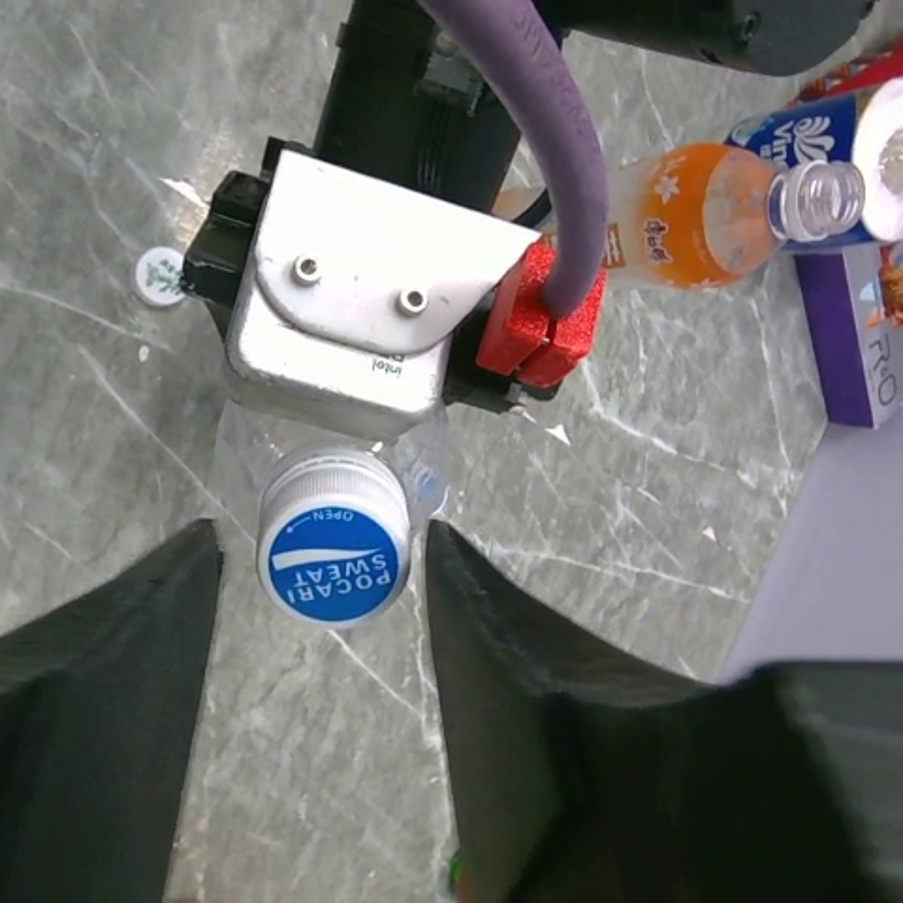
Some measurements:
### If a loop walks image rows from top to bottom, which of the orange bottle near (700, 211) or the white cap near (333, 540) does it hit first?
(a) the orange bottle
(b) the white cap
a

### Sweeping your gaze up the frame from its lower edge, which would you notice first, the orange bottle near (700, 211) or the white cap near (333, 540)?
(a) the orange bottle
(b) the white cap
b

### Suppose a caption reads 'the white cap near (333, 540) appears on the right side of the orange bottle near (700, 211)'. Is the caption in error?
(a) yes
(b) no
a

### If the gripper were directly over the white cap near (333, 540) but should be over the orange bottle near (700, 211), which way should it shift to correct the error, right or left?
(a) left
(b) right
b

